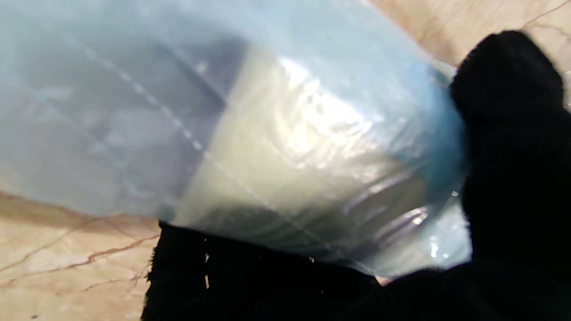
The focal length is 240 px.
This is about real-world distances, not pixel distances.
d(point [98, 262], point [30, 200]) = 6.2 centimetres
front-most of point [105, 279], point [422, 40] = point [422, 40]
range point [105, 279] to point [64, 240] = 4.9 centimetres
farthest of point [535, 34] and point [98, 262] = point [98, 262]
